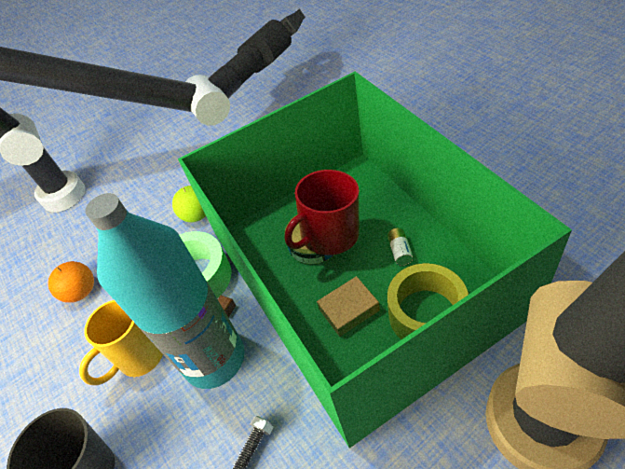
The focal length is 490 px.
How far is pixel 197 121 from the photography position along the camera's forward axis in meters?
1.013

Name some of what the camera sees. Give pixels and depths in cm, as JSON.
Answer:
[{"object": "cup", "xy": [57, 455], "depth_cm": 58.8}, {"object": "mug", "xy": [121, 351], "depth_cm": 61.5}, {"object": "box", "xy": [348, 306], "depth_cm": 65.3}, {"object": "bottle", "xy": [164, 293], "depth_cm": 47.6}]

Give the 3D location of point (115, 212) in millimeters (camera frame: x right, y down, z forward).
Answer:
(-172, -20, 424)

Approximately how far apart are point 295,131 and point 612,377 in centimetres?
53.4

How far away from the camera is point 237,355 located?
639 millimetres

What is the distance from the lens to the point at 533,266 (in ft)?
1.667

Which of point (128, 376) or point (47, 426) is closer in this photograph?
point (47, 426)

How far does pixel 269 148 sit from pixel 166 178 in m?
0.271

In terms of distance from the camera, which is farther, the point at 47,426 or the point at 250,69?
the point at 250,69

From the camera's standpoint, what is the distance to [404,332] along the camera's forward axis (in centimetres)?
61.1

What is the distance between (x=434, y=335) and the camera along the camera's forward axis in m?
0.482

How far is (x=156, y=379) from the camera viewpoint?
661 mm

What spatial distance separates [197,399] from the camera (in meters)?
0.635

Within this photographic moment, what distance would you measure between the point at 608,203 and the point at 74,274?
804 mm

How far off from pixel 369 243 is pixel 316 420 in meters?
0.270

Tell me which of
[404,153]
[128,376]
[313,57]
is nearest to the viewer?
[128,376]

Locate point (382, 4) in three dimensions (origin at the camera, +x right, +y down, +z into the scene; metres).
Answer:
(0.175, -0.577, 1.199)

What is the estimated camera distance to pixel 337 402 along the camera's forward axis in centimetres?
45.9
